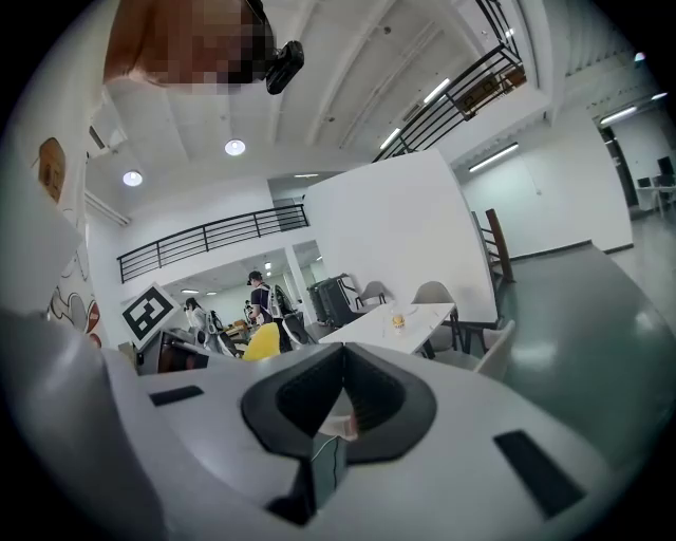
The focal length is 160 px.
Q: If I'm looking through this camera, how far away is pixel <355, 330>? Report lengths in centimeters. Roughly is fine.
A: 110 cm
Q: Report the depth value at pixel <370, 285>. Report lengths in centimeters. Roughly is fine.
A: 277 cm
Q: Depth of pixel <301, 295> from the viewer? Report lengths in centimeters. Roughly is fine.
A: 435 cm
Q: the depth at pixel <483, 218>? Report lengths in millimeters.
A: 2871 mm
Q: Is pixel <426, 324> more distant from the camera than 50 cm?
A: yep
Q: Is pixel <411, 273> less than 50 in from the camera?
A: nope
